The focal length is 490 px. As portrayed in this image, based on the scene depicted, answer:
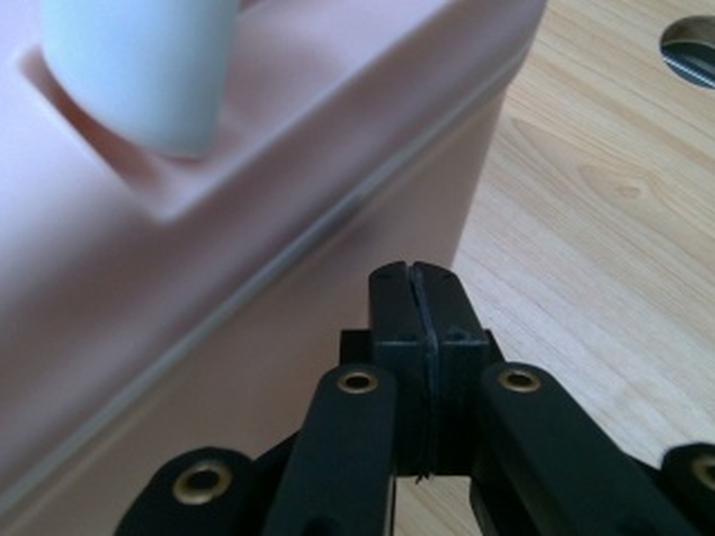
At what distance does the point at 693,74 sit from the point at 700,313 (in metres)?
0.127

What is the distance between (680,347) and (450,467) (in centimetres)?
15.1

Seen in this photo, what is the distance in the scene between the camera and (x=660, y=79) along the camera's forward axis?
0.766 ft

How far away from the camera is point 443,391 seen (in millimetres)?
78

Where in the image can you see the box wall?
[233,369]

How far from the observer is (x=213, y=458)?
6.1 cm

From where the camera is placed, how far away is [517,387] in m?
0.069

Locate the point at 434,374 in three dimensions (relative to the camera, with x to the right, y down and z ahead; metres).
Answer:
(0.012, 0.017, 0.078)

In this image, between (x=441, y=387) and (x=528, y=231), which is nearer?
(x=441, y=387)

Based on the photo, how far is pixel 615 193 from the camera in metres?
0.211

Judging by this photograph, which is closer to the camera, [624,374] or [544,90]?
[624,374]

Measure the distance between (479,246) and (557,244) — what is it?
0.109 ft

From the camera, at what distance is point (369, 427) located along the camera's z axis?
6.2 centimetres

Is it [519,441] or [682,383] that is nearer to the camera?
[519,441]

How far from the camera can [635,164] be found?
0.216 m

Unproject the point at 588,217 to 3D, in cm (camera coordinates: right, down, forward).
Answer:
(10.1, -2.2, 20.8)

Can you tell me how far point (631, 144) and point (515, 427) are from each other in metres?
0.208

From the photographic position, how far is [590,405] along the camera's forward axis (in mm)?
179
